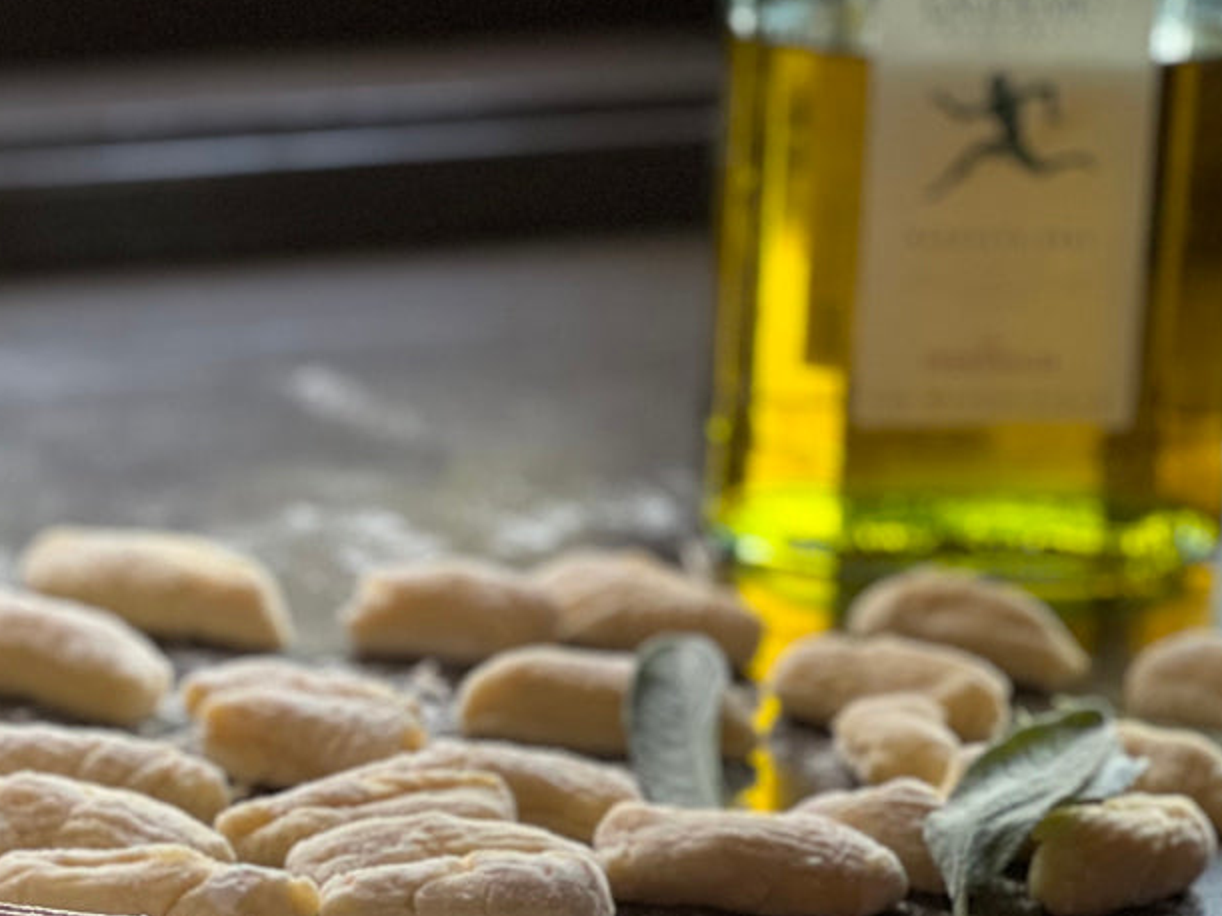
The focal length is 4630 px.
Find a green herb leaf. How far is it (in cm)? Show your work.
Location: (1015, 803)
Edges: (947, 893), (1097, 709)
Size in the image = √((1097 − 947)² + (893 − 709)²) = 237 px
Real size ≈ 2.9 cm
Distance = focal length × real size / size in the image = 4630 × 2.9 / 237 = 56.7 cm
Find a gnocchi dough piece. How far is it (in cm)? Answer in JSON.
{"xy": [57, 757], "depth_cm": 58.7}
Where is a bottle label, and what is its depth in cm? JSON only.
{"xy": [1009, 175], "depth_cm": 65.9}
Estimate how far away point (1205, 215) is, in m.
0.663
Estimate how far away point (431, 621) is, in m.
0.646
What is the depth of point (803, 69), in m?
0.661
